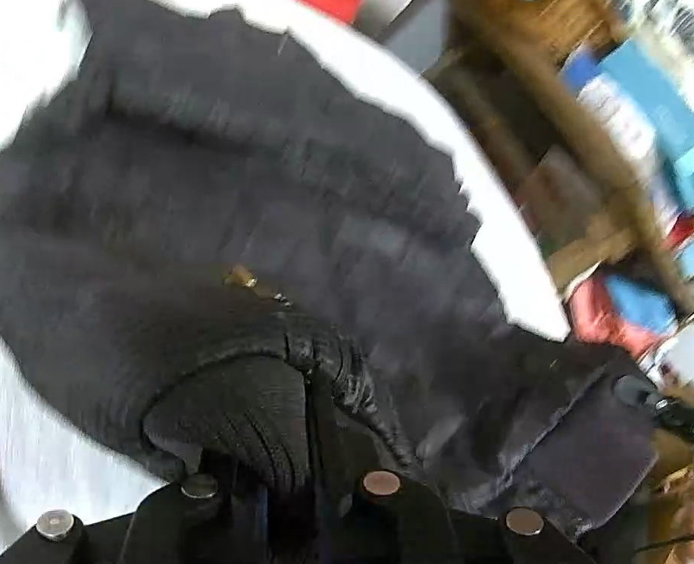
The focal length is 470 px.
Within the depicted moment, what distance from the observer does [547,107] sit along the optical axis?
0.864 meters

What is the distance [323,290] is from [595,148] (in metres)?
0.674

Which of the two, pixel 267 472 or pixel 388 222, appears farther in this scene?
pixel 388 222

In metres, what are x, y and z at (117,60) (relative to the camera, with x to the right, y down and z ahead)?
(-0.173, -0.174, 0.300)

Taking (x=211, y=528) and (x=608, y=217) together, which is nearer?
(x=211, y=528)

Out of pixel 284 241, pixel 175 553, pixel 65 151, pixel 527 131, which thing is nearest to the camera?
pixel 175 553

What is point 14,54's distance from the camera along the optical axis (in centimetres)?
28.3

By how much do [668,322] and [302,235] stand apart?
1429 mm

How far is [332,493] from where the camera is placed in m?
0.077

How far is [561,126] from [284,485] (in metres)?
0.941

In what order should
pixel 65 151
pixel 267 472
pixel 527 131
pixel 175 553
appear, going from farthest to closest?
1. pixel 527 131
2. pixel 65 151
3. pixel 267 472
4. pixel 175 553

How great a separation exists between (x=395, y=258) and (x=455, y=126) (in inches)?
26.77

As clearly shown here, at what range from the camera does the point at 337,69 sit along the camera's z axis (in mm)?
711

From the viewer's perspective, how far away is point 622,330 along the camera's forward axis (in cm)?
129.6

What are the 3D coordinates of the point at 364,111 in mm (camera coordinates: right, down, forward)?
(23, -192, 505)

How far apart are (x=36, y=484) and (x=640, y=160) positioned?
0.942 m

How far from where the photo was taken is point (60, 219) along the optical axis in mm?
233

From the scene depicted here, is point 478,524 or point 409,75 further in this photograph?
point 409,75

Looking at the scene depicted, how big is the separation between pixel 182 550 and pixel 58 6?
516 mm

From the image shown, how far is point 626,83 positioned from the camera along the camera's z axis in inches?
30.66

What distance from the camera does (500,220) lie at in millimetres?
831

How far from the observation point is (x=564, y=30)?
2.695 ft

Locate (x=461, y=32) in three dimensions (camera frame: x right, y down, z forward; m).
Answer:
(0.370, -0.742, 1.240)
